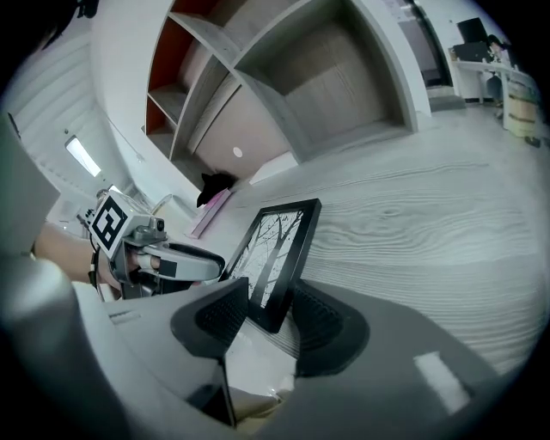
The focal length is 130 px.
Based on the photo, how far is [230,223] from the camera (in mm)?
322

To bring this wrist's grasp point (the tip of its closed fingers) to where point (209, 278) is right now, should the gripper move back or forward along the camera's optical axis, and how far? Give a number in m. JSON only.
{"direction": "forward", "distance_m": 0.042}

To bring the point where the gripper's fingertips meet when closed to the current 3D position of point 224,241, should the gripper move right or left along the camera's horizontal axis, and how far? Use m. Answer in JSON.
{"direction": "left", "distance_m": 0.101}

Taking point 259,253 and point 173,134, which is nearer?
point 259,253

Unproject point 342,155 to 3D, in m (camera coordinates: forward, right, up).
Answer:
(0.219, 0.132, 0.117)

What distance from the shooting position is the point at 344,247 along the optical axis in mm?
112

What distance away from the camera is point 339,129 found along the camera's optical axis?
0.972 feet

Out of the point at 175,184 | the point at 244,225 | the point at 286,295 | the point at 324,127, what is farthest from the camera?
the point at 175,184

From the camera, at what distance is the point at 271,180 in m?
0.343

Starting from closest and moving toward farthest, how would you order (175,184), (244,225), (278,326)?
(278,326) → (244,225) → (175,184)

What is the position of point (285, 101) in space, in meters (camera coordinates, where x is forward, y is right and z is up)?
(0.280, 0.032, 0.308)

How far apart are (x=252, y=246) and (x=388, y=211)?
17.1cm

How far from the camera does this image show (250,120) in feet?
1.250

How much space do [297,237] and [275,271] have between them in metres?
0.044

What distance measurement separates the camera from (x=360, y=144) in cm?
20.7

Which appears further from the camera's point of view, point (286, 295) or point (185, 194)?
point (185, 194)

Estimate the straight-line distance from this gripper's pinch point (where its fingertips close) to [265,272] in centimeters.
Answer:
3.5

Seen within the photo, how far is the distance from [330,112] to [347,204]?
0.296m

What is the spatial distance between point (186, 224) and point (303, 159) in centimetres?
152.2

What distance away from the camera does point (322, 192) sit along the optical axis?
0.184 metres

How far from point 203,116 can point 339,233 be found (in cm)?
60.9

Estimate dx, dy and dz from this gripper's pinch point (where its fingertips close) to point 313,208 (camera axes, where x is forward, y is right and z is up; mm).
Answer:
(48, 56, 63)

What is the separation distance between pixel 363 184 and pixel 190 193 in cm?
140.2

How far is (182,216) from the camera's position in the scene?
1.328m

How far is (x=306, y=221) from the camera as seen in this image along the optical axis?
0.148 m

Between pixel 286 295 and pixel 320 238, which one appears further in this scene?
pixel 320 238

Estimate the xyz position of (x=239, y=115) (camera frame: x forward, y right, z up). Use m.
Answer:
(0.377, -0.119, 0.352)
